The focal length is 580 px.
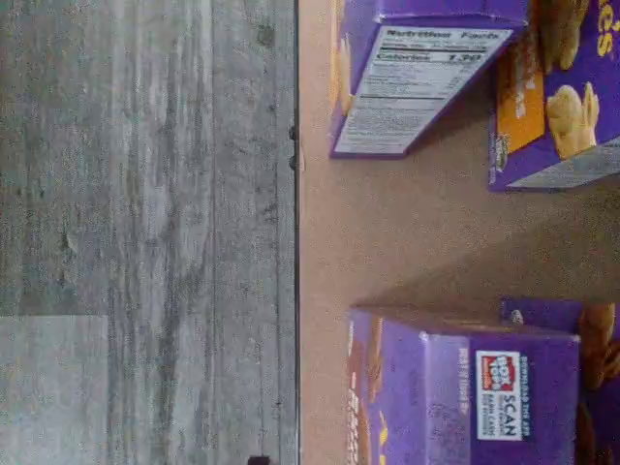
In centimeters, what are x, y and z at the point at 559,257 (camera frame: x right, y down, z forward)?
(15.5, 0.9, 37.8)

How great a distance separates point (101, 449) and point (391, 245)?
25.5cm

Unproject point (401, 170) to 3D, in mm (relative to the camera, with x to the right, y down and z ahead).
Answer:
(54, -46, 376)

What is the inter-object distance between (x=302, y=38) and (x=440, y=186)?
0.131 m

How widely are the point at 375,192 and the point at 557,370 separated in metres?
0.219

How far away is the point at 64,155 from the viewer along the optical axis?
0.433 metres

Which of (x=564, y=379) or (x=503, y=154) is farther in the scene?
(x=503, y=154)

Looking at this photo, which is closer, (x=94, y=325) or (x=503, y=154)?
(x=503, y=154)

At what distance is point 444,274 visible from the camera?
374 millimetres

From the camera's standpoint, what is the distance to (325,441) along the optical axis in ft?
1.197

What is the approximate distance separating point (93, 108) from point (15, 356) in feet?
0.619

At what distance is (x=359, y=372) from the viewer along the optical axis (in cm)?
29.4

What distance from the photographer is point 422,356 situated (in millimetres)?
171

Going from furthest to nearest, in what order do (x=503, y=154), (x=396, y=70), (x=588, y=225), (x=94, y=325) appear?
1. (x=94, y=325)
2. (x=588, y=225)
3. (x=503, y=154)
4. (x=396, y=70)

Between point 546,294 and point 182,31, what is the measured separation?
0.322 metres

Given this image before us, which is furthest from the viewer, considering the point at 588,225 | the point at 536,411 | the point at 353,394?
the point at 588,225

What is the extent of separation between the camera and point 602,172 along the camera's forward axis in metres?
0.312

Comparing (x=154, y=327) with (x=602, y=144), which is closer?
(x=602, y=144)

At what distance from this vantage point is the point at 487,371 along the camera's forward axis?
168 mm

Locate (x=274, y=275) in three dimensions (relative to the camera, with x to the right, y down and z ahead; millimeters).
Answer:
(-33, 24, 439)

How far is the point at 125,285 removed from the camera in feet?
1.412

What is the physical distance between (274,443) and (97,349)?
146mm

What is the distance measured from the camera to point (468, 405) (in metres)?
0.167
